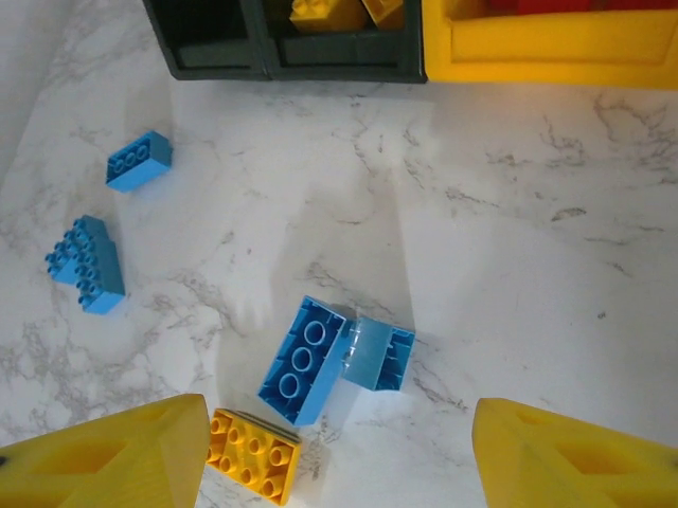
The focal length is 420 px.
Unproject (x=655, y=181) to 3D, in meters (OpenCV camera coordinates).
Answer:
(0.142, -0.034, 0.185)

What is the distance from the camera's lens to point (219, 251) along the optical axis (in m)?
0.315

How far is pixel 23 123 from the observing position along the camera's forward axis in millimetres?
605

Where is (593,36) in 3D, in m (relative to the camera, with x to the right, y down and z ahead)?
(0.108, -0.094, 0.175)

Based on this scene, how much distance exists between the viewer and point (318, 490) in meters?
0.226

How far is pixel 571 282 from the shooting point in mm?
191

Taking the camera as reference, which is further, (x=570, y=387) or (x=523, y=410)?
(x=570, y=387)

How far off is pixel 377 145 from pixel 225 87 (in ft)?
0.587

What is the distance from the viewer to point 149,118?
418mm

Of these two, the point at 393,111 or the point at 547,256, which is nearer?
the point at 547,256

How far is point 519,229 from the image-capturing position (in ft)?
0.686

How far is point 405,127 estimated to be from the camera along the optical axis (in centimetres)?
26.0

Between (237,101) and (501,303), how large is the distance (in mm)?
271

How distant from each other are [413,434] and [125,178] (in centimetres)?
32.4

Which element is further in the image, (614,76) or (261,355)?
(261,355)

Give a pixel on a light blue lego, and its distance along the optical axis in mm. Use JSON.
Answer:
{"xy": [380, 355], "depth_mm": 195}

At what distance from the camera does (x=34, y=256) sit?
0.464 m

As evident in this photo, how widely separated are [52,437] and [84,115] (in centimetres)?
53.8

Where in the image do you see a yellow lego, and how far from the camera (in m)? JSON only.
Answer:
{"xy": [252, 456], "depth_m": 0.230}
